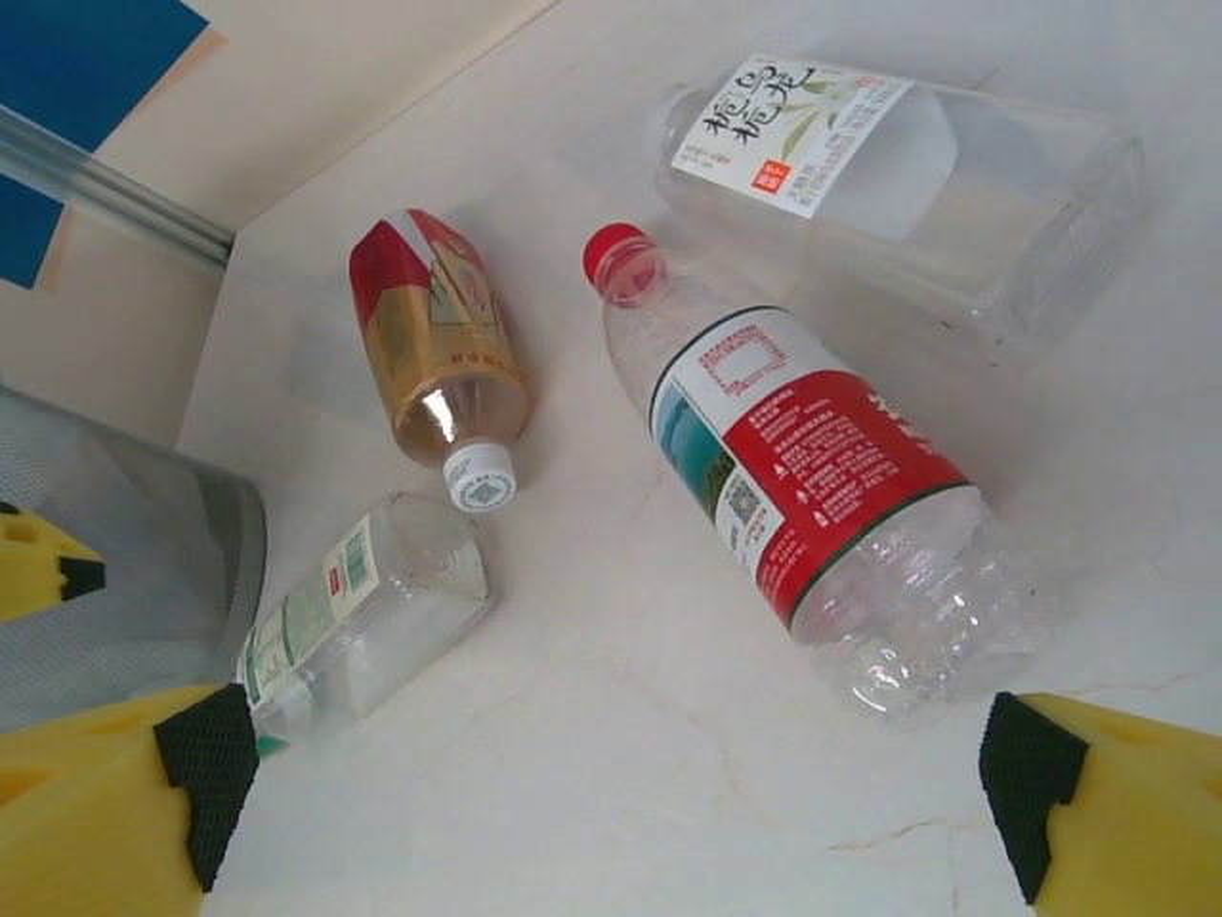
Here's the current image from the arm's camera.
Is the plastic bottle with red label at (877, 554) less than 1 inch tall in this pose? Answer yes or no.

no

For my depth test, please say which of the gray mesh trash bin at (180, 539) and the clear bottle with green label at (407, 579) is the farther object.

I think the gray mesh trash bin.

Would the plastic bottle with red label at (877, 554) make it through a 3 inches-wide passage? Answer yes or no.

yes

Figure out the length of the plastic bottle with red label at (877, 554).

Best guess, 9 inches.

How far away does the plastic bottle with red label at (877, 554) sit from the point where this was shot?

It's roughly 7 inches from the lens.

